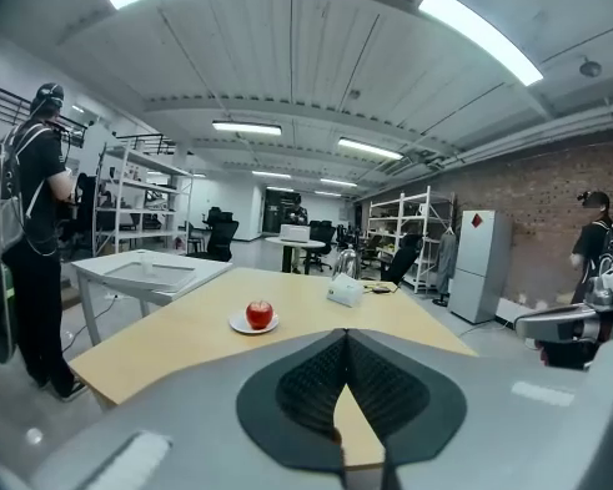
Looking at the surface at (279, 207) and the surface at (512, 247), the one further back is the surface at (279, 207).
The distance from the camera to the surface at (470, 210) is 2.41 meters.
Along the camera's viewing axis, the surface at (345, 117) is 2.50 meters out.
The surface at (202, 299) is at a depth of 0.67 meters.
From the lens, the surface at (196, 201) is about 5.48 meters away.
In this image, the depth of the surface at (342, 76) is roughly 1.75 meters.
